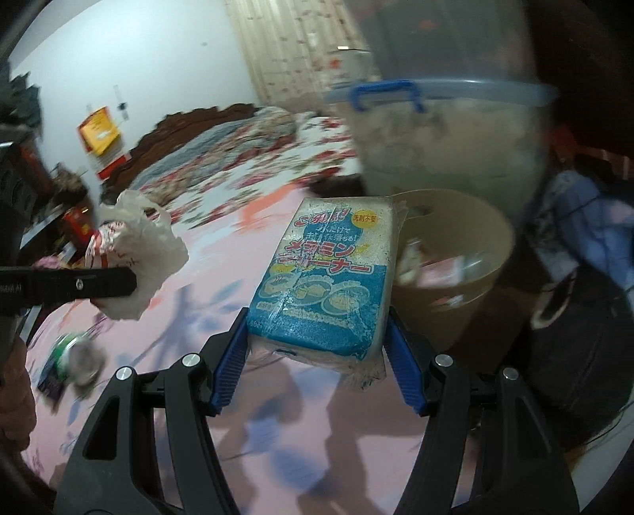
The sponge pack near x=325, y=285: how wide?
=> It's about 6.2 cm across.
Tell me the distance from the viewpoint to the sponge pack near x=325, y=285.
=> Maybe 11.0 cm.
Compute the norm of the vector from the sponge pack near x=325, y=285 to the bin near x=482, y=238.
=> It comes to 30.3 cm.
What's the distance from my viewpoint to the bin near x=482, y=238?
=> Somewhere near 29.6 cm.
